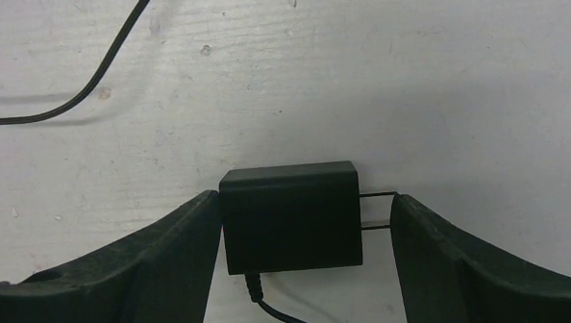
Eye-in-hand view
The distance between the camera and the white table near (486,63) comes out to 15.8 cm.
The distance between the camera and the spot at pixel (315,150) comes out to 16.7 cm.
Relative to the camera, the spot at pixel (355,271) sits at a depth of 17.5 cm.
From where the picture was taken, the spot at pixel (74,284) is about 7.0 cm away.
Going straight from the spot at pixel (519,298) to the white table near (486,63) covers 12.5 cm.
